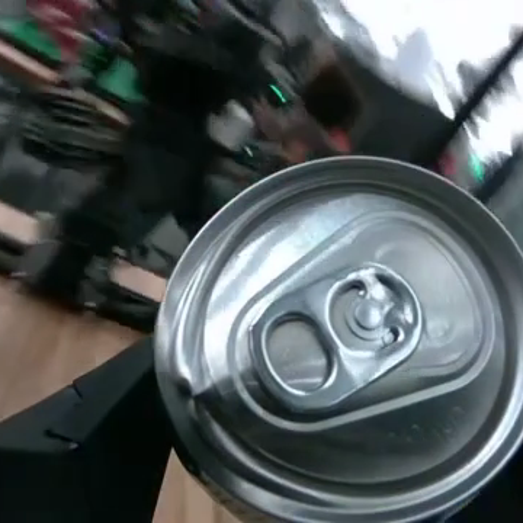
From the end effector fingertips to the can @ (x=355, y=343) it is 3.3 centimeters.
